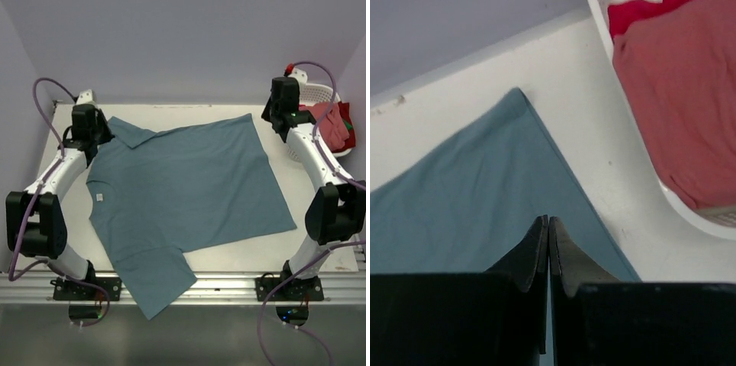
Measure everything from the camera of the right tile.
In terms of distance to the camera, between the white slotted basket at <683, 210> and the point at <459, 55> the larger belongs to the point at <459, 55>.
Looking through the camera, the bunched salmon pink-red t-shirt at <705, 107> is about 27.9 cm away.
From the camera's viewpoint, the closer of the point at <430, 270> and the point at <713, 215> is the point at <713, 215>.
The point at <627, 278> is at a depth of 34.4 cm.
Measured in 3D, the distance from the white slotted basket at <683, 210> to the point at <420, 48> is 36.9 cm.
